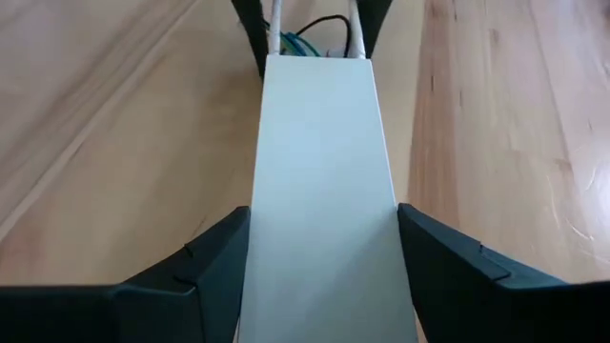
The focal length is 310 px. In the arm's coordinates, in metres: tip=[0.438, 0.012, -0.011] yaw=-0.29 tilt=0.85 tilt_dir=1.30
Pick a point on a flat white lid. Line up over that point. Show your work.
Flat white lid: at (324, 191)
Where the gripper would land: (334, 223)
Gap right in the image ≈ -0.004 m
Gap up in the image ≈ 0.005 m
Image right, in the arm's axes = (cos(yaw), sin(yaw)) = (cos(-0.29), sin(-0.29)) = (0.958, -0.286)
Image up, in the arm's axes = (-sin(yaw), cos(yaw)) = (0.286, 0.958)
Move = gap right × image right + gap up × image up = -0.004 × (0.958, -0.286) + 0.005 × (0.286, 0.958) = (-0.002, 0.006) m
Goal = tip + move = (0.438, 0.012) + (-0.002, 0.006) = (0.436, 0.018) m
Length of the move = √((-0.002)² + 0.006²) = 0.006 m
Lined up already (within 0.02 m)? 0.006 < 0.02, so yes
